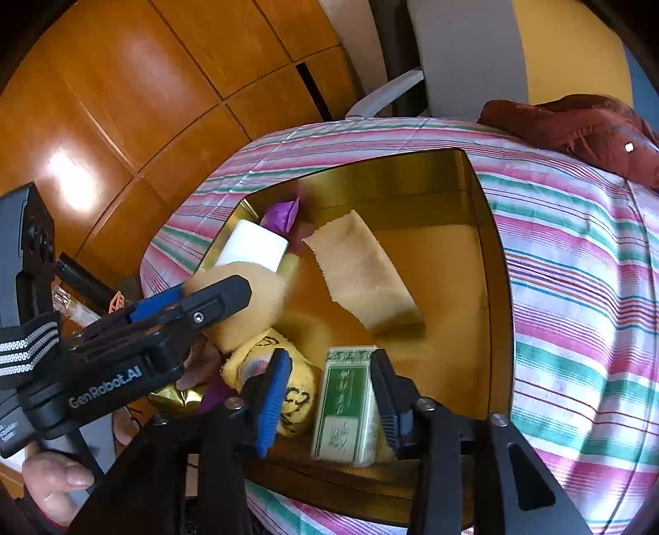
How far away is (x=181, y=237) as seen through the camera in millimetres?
458

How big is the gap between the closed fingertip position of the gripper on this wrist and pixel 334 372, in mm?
18

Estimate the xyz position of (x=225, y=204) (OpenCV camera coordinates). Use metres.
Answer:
(-0.196, -0.161, 0.441)

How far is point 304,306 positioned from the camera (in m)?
0.23

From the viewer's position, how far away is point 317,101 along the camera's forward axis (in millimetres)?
911

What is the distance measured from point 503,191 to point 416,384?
0.21 metres

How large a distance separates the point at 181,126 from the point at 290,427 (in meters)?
0.88

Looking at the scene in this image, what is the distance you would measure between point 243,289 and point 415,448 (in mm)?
106

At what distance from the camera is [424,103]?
2.408ft

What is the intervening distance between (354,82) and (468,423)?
4.730 feet

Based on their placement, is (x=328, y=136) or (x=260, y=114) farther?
(x=260, y=114)

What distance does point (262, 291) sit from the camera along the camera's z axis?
158 millimetres

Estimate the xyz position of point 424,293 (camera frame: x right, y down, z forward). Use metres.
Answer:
(0.074, 0.004, 0.186)

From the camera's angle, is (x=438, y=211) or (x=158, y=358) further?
(x=438, y=211)

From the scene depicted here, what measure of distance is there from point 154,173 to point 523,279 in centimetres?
88.7

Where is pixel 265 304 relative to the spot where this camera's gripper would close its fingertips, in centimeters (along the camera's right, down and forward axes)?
(-4.1, -2.6, 3.0)

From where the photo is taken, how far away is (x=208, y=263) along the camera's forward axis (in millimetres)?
263

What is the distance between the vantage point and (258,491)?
0.469 ft

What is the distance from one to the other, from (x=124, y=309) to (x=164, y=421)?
0.380 ft

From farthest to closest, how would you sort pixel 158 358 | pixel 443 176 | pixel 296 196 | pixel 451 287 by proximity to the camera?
pixel 296 196 > pixel 443 176 > pixel 451 287 > pixel 158 358

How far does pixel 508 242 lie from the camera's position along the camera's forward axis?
0.565ft

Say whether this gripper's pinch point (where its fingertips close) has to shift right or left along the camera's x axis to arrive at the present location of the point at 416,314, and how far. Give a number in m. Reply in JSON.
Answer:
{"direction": "right", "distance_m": 0.056}

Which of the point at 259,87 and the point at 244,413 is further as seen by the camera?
the point at 259,87

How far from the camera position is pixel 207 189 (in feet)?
1.83

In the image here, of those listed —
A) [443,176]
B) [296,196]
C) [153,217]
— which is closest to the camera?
[443,176]

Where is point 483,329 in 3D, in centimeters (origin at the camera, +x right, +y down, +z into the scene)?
(10.7, 2.9, 15.0)

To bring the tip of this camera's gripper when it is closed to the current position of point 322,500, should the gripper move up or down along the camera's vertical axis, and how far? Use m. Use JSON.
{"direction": "down", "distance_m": 0.071}
